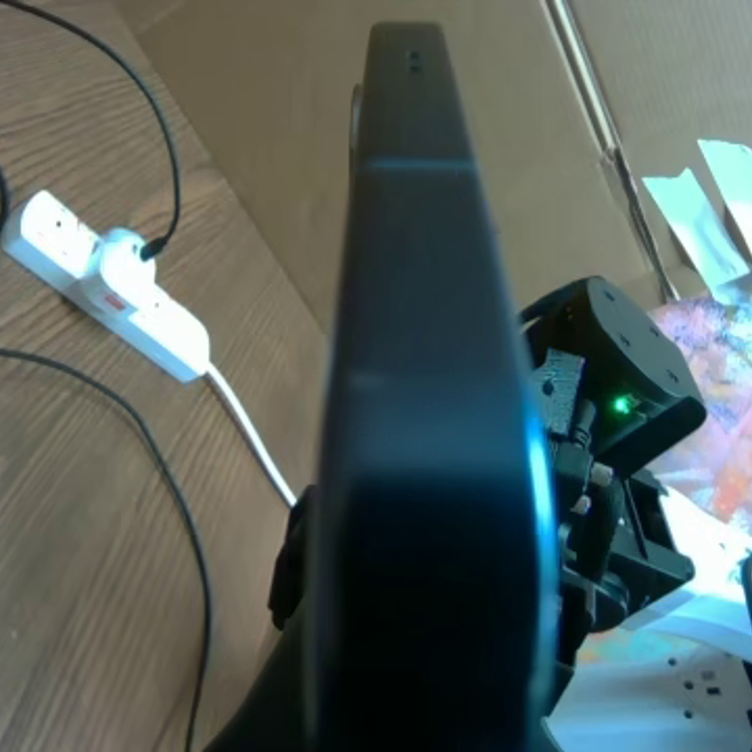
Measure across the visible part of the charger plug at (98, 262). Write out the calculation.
Actual span ≈ 19.5 cm
Edges: (22, 207), (207, 343)
Span in the image = √((207 − 22)² + (343 − 207)²) = 230 px
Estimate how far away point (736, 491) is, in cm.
102.1
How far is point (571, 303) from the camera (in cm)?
25.6
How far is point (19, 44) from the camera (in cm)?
60.1
